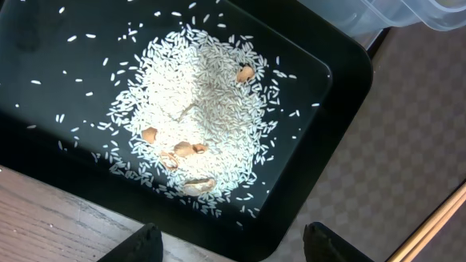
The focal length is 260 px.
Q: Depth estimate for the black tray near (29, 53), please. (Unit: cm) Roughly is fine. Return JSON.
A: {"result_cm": 19}
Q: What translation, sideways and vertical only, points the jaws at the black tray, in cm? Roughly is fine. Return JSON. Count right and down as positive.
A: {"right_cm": -15, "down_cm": -5}
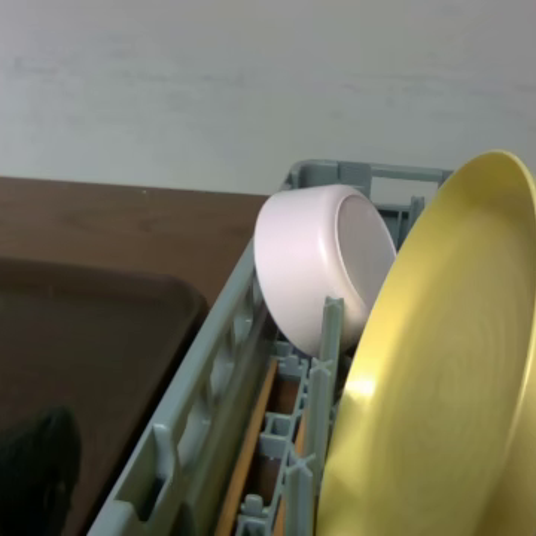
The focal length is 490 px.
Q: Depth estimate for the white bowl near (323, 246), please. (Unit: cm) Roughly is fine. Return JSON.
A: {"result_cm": 28}
